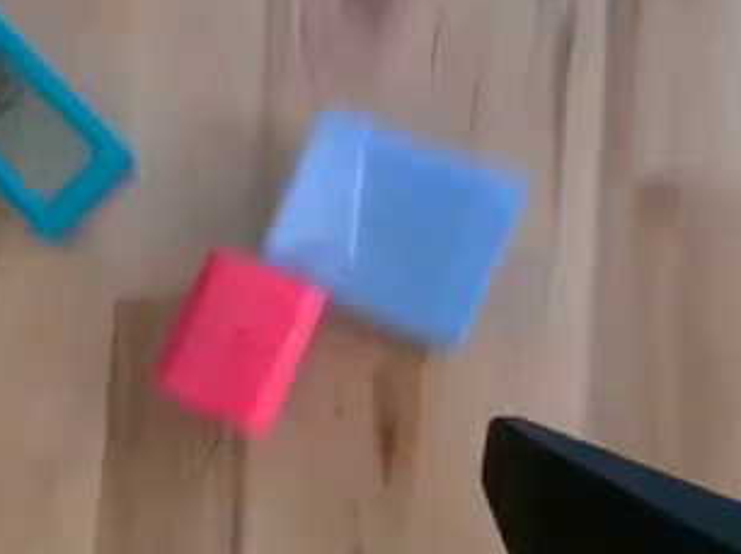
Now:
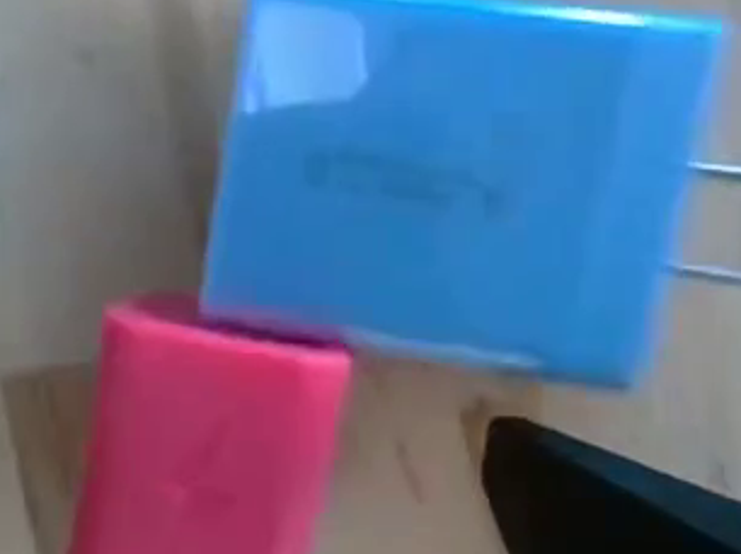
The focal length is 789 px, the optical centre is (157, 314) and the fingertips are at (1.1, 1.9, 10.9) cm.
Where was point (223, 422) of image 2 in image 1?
[256, 313]
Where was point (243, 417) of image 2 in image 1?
[266, 313]
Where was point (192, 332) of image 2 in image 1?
[253, 266]
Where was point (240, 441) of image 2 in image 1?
[261, 325]
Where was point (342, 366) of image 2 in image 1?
[320, 302]
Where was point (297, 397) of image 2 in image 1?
[295, 311]
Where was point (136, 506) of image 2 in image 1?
[200, 345]
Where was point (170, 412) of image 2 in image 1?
[231, 302]
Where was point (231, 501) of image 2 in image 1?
[249, 353]
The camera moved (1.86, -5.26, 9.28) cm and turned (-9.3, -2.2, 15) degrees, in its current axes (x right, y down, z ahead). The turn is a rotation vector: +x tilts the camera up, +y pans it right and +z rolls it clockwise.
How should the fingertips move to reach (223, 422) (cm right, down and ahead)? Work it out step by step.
Same point in image 1: (256, 313)
Lens distortion: small
With the camera's turn undone = (256, 313) rotated by (9.3, 2.2, -15) degrees = (268, 154)
Parallax in y = 154 − 422 = -268 px
Pixels from centre = 154 − 314 = -160 px
Depth = (focal length × move down − pixels from centre × move ahead) / parallax = (789 × (-5.26) − (-160) × 9.28) / (-268) = (-4150.14 − (-1484.8)) / (-268) = -2665.34 / (-268) = 9.9 cm
Right of the camera = (x − centre x) × depth / focal length = (223 − 157) × 9.9 / 789 = 0.8 cm
Down from the camera = (y − centre y) × depth / focal length = (422 − 314) × 9.9 / 789 = 1.4 cm
From the fingertips = (right, down, depth) − fingertips = (0.8, 1.4, 9.9) − (1.1, 1.9, 10.9) = (-0.3, -0.5, -1.0) cm
Between the fingers? yes
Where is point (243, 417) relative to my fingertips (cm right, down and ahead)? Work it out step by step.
Same point in image 1: (266, 313)
Lens distortion: small
With the camera's turn undone = (266, 313) rotated by (9.3, 2.2, -15) degrees = (278, 152)
Parallax in y = 152 − 417 = -265 px
Pixels from centre = 152 − 314 = -162 px
Depth = (focal length × move down − pixels from centre × move ahead) / parallax = (789 × (-5.26) − (-162) × 9.28) / (-265) = (-4150.14 − (-1503.36)) / (-265) = -2646.78 / (-265) = 10.0 cm
Right of the camera = (x − centre x) × depth / focal length = (243 − 157) × 10.0 / 789 = 1.1 cm
Down from the camera = (y − centre y) × depth / focal length = (417 − 314) × 10.0 / 789 = 1.3 cm
From the fingertips = (right, down, depth) − fingertips = (1.1, 1.3, 10.0) − (1.1, 1.9, 10.9) = (0.0, -0.6, -0.9) cm
Between the fingers? yes
